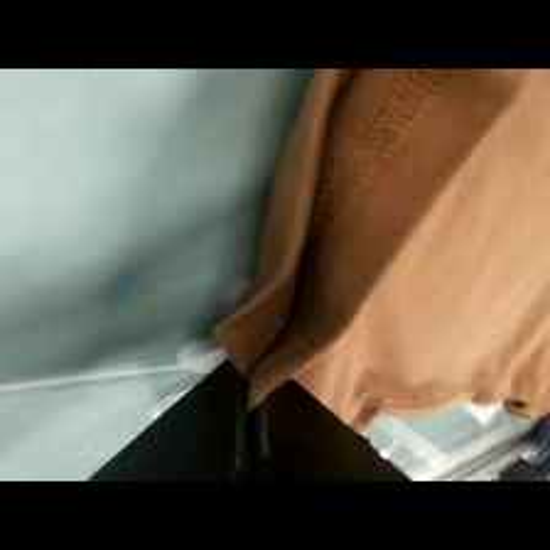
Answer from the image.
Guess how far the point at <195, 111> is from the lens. 4.1 inches.
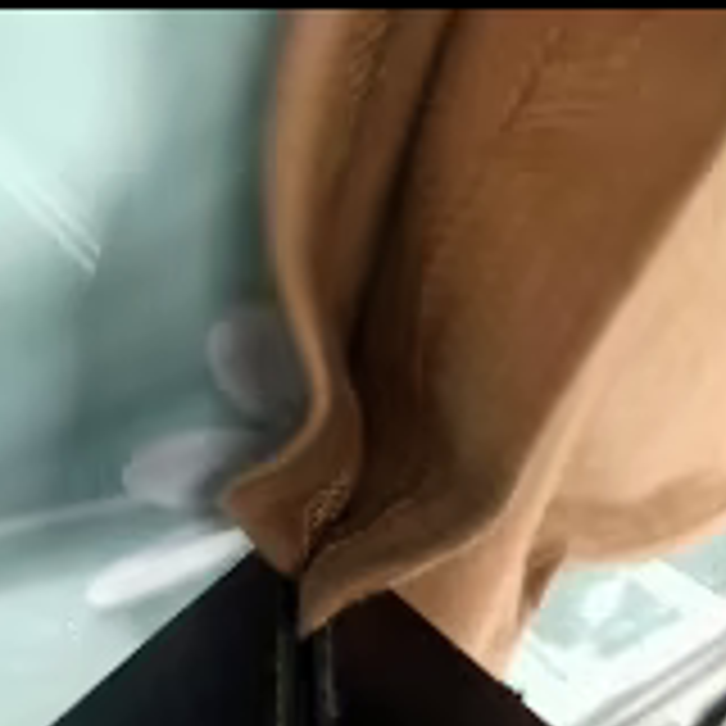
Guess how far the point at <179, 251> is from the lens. 4.8 inches.
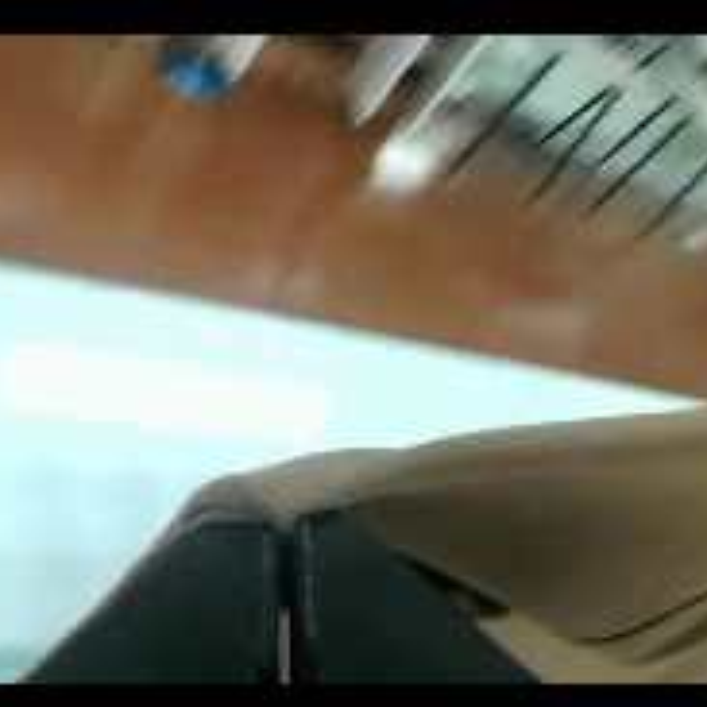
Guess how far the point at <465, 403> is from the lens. 42.4 inches.
